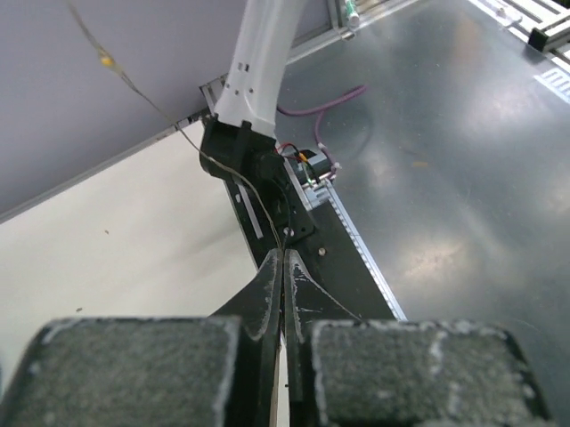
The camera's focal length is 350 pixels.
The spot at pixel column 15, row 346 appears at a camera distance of 537 mm.
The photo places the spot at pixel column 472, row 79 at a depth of 537 mm.
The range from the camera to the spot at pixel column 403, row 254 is 436 mm.
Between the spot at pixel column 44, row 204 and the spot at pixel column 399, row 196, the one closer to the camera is the spot at pixel column 399, row 196.
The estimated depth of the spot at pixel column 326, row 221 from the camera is 487 mm.
